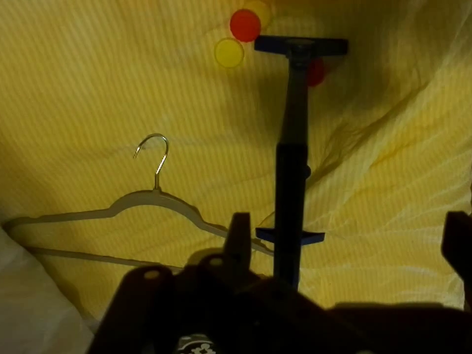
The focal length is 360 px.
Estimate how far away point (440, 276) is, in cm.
58.9
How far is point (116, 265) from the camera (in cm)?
54.2
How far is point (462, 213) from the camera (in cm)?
14.6
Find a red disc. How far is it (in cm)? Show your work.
Pixel: (246, 21)
Opposite edges: (229, 25), (260, 25)
Size in pixels = 260 − 229 = 31 px
True size ≈ 3.2 cm
Distance from the camera = focal length × true size / size in pixels = 360 × 3.2 / 31 = 37.2 cm
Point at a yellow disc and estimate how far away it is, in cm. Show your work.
Pixel: (228, 49)
Opposite edges: (214, 52), (243, 52)
Size in pixels = 243 − 214 = 29 px
True size ≈ 3.1 cm
Distance from the camera = focal length × true size / size in pixels = 360 × 3.1 / 29 = 38.5 cm
